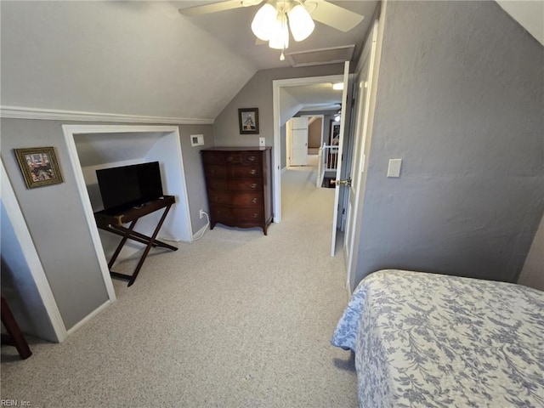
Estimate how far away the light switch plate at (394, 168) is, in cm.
136.3
